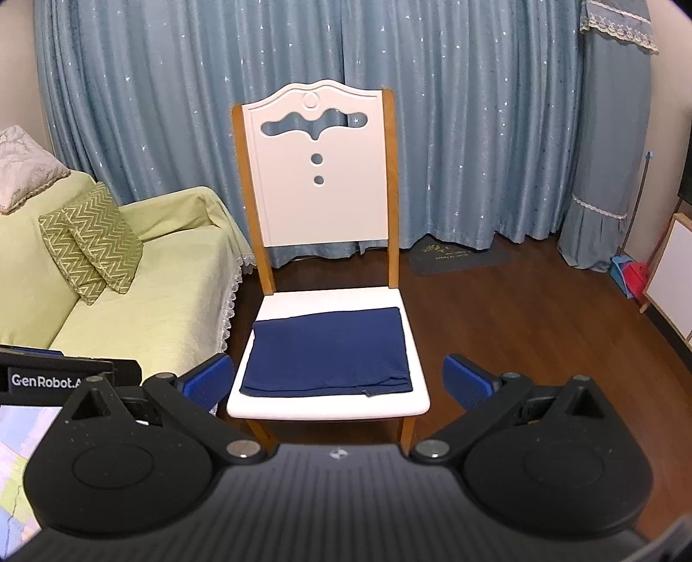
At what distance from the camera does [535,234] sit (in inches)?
67.68

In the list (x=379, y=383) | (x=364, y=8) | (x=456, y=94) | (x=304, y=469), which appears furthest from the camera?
(x=456, y=94)

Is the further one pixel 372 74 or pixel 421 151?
pixel 421 151

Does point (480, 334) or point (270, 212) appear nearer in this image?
point (270, 212)

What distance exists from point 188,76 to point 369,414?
4.527 ft

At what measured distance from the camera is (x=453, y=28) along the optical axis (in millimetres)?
983

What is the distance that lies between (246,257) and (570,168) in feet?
6.027

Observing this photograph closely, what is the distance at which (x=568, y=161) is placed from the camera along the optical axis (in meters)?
1.362

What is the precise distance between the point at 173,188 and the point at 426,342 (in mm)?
1370

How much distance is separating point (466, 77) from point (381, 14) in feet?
1.631

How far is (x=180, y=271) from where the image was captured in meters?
1.030

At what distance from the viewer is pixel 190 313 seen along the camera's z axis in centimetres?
87.3

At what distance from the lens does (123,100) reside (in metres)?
1.014

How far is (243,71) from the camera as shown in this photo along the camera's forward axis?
1.046 meters

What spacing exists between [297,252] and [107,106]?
125.5 cm

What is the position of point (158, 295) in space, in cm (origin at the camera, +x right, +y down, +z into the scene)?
(-59.3, 4.5, 92.4)

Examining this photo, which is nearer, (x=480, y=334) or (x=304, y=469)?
(x=304, y=469)

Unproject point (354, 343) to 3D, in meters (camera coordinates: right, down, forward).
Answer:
(0.030, 0.136, 0.697)

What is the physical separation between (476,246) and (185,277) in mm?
1484

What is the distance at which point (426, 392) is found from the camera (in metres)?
0.585

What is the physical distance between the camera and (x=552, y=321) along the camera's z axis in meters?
1.262

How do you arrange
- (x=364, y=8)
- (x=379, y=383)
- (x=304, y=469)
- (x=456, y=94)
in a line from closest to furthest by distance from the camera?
(x=304, y=469)
(x=379, y=383)
(x=364, y=8)
(x=456, y=94)

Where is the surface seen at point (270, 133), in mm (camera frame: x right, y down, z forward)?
(-156, -334, 654)
